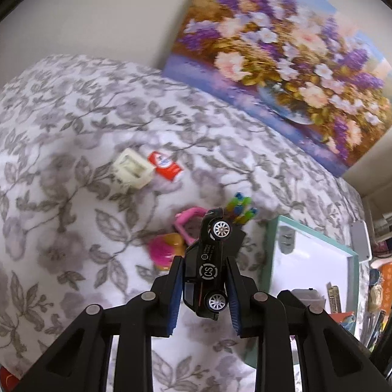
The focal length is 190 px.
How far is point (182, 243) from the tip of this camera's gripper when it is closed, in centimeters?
7.0

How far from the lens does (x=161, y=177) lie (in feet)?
0.856

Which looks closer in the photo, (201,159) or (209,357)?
(209,357)

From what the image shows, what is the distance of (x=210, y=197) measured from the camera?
0.271m

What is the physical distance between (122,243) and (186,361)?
0.166 metres

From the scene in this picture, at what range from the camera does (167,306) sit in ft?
0.224

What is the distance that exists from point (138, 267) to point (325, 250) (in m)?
0.351

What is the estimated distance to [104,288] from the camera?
172mm

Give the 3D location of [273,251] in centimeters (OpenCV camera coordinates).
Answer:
(10.6, 7.6, 23.1)

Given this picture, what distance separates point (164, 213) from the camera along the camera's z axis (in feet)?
0.781

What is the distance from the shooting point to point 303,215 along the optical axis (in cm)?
32.3

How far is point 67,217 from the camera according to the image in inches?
7.57

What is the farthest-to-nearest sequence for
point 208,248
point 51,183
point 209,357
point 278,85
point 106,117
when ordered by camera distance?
point 278,85, point 106,117, point 51,183, point 209,357, point 208,248

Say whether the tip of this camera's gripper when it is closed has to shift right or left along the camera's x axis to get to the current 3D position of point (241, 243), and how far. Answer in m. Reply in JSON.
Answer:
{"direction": "right", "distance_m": 0.053}

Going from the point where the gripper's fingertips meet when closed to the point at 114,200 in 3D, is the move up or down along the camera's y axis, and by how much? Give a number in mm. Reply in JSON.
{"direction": "up", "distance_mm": 42}

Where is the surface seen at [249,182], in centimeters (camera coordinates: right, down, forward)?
(9.0, -2.5, 30.5)

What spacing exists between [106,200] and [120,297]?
121 millimetres

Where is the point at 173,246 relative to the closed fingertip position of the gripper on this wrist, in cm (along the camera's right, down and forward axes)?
(-2.7, 0.6, 6.0)

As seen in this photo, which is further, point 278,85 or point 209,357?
point 278,85

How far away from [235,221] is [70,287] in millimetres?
224

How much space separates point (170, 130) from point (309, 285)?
0.367 metres

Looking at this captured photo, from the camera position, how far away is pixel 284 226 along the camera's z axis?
27.8 centimetres

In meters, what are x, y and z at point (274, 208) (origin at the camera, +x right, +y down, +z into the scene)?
(0.136, 0.020, 0.298)

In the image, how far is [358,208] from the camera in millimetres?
448

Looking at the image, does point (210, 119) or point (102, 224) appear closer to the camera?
point (102, 224)

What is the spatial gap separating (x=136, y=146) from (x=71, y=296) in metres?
0.229

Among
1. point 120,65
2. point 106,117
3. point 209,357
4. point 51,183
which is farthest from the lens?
point 120,65
